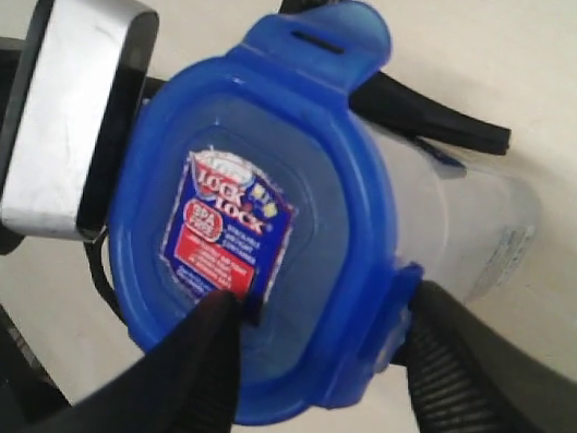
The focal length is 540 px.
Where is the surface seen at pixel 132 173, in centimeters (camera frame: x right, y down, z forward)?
(-3.8, -1.0, 13.3)

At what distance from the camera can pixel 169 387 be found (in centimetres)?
7.6

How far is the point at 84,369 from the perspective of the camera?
41.1 cm

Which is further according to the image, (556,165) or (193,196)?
(556,165)

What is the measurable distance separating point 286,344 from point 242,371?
0.01 meters

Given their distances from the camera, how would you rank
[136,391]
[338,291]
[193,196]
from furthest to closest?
[193,196]
[338,291]
[136,391]

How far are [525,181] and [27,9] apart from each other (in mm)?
381

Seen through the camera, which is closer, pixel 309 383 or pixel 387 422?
pixel 309 383

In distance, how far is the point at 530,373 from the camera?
0.08 metres

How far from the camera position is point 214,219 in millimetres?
119

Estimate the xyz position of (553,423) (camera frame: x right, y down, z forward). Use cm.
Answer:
(3.1, 2.4, 6.3)

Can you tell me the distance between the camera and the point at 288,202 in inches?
4.21

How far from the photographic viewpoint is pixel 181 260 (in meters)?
0.12

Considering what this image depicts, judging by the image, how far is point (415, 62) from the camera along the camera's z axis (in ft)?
0.83

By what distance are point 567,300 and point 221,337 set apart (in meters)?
0.18

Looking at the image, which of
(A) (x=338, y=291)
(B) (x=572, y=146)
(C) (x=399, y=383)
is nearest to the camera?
(A) (x=338, y=291)

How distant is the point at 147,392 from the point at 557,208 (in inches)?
7.89

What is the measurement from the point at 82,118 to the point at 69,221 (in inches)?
1.05

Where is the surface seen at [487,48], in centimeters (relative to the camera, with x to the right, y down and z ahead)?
(8.7, -7.4, 23.4)

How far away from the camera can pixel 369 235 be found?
9.6cm

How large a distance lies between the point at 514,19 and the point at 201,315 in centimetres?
19.8

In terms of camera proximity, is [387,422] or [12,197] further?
[387,422]

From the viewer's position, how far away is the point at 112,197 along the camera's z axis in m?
0.14
